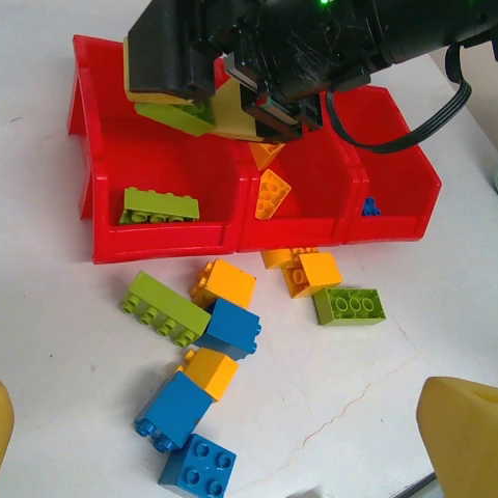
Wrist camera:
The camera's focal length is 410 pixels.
**Question:** In the camera's picture, would you move the gripper up or down to point at the blue brick seen at (198, 471)?
**Answer:** down

**Question:** Left or right of the gripper: the lime green lego seen at (177, 319)?
**Answer:** left

**Question:** Along the approach direction, how far is the blue brick seen at (198, 471) past the fingertips?
**Answer:** 9.2 centimetres

**Question:** What lateral offset separates the blue brick seen at (198, 471) from the gripper's fingertips?
**Answer:** left: 0.7 centimetres

**Question:** In the approach direction, what's the distance between the fingertips and the lime green lego seen at (177, 319)?
**Answer:** 17.5 centimetres

